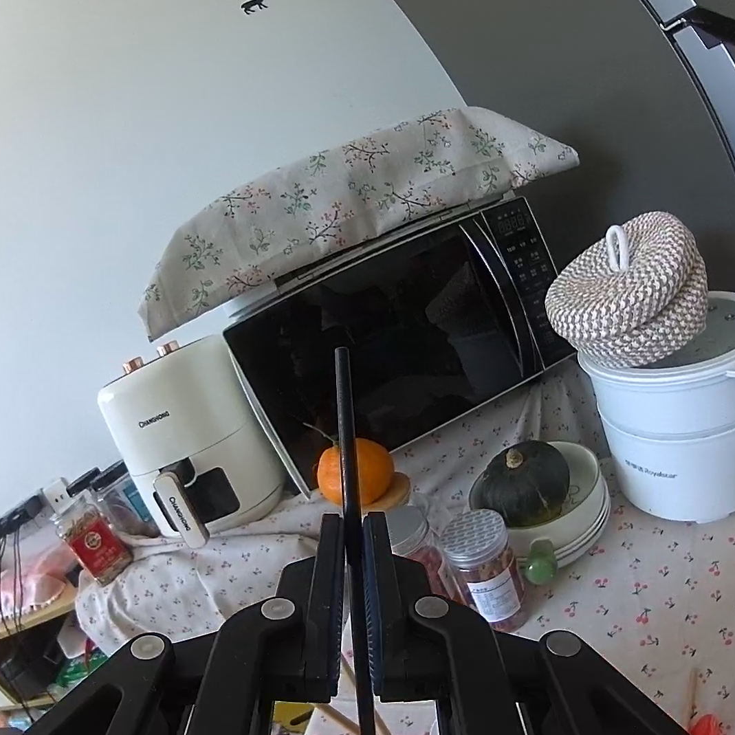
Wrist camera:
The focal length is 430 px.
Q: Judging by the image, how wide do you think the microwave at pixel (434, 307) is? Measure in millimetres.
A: The microwave at pixel (434, 307): about 258mm.
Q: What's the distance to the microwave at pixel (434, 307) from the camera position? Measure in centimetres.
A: Roughly 52.5cm.
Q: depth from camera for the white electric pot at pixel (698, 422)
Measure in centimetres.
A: Maybe 27.7cm.
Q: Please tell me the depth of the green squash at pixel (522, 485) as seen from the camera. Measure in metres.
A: 0.399m.
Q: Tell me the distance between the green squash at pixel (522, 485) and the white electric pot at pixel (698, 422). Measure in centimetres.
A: ~18.7cm
